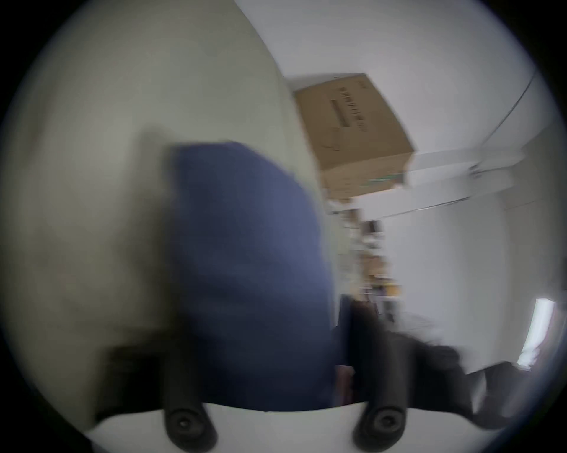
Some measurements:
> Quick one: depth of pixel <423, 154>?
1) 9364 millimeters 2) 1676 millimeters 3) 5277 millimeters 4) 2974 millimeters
2
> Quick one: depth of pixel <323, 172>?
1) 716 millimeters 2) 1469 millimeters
1
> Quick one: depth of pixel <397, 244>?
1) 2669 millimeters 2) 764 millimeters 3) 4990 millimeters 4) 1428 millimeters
1
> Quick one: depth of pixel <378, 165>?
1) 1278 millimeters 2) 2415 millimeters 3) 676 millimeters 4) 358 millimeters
3
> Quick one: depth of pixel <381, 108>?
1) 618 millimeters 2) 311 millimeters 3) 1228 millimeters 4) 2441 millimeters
1
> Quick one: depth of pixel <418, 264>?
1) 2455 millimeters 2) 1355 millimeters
1
